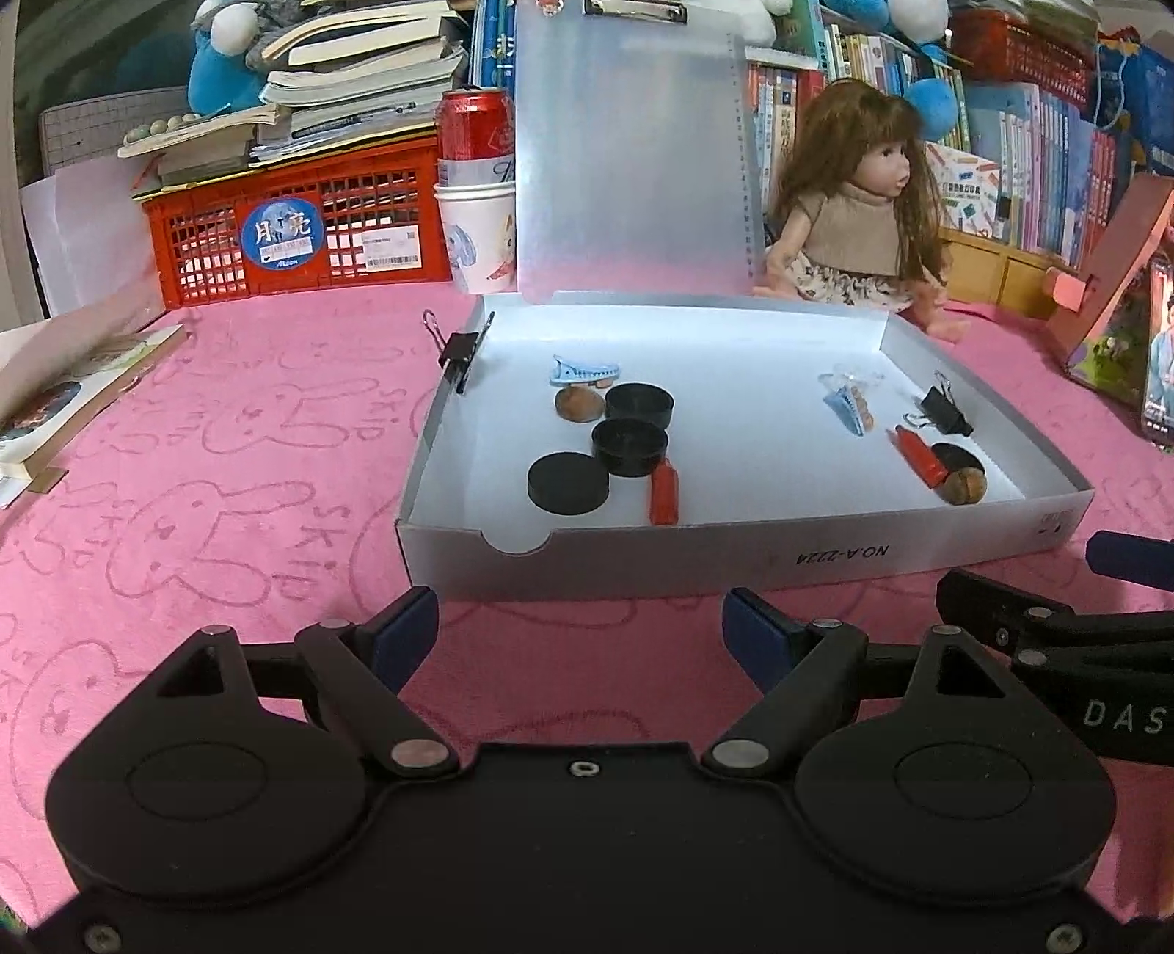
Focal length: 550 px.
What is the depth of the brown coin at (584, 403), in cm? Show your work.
Physical span ~ 2.4 cm
Opposite edges: (555, 403), (604, 403)
Apparent span = 604 - 555 = 49 px
Depth = focal length * physical span / apparent span = 550 * 2.4 / 49 = 26.9 cm
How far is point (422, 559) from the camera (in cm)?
16.6
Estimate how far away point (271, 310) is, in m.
0.457
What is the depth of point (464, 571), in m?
0.169
